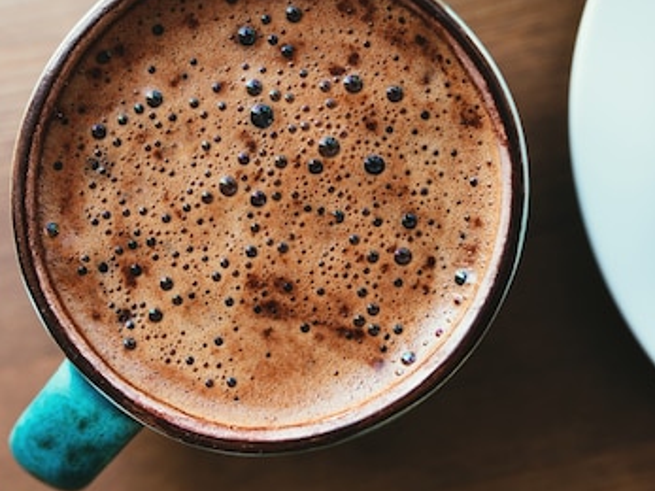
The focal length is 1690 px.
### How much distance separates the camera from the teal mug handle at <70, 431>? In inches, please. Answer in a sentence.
Relative to the camera, the teal mug handle at <70, 431> sits at a depth of 12.0 in.

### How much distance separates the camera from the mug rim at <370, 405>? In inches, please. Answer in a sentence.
Relative to the camera, the mug rim at <370, 405> sits at a depth of 11.7 in.

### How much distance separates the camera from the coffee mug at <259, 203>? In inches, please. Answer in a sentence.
Relative to the camera, the coffee mug at <259, 203> sits at a depth of 11.8 in.

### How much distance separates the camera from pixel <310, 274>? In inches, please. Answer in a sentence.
Relative to the camera, pixel <310, 274> sits at a depth of 11.9 in.

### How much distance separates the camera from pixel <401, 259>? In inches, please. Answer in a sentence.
Relative to the camera, pixel <401, 259> sits at a depth of 11.9 in.

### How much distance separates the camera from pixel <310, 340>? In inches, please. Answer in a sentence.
Relative to the camera, pixel <310, 340> sits at a depth of 11.9 in.

